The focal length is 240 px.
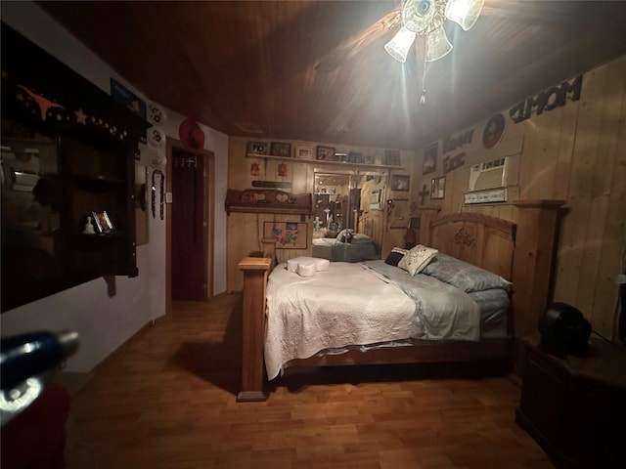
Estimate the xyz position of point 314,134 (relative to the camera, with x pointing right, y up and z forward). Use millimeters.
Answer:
(20, 1369, 3236)

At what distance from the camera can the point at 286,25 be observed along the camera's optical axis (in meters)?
1.32

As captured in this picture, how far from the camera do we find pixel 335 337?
5.41 ft

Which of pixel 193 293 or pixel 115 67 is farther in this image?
pixel 193 293

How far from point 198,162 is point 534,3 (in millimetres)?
3252

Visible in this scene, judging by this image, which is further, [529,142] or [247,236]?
[247,236]

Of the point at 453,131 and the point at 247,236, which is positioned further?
the point at 247,236

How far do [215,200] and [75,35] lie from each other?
1.98m

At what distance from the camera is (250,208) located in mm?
3504

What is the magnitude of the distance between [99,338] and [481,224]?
3.43 meters

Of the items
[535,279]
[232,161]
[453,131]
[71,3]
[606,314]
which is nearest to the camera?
[71,3]

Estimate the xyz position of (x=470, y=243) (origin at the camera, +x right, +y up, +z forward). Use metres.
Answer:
(1.63, -0.10, 2.45)

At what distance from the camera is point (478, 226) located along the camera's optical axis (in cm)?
236

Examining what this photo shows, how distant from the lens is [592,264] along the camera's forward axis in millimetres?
1568

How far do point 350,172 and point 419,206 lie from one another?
3.72 ft

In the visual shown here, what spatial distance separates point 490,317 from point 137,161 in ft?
10.6

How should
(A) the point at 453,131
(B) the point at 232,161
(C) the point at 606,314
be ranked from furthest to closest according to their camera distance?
(B) the point at 232,161, (A) the point at 453,131, (C) the point at 606,314

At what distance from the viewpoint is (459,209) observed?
277cm

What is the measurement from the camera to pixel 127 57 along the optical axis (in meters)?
1.65

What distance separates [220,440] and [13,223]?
1.43 metres

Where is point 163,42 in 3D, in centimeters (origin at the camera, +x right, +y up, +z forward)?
(-93, 120, 148)

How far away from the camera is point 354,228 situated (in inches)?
141

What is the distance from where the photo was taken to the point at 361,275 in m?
2.40
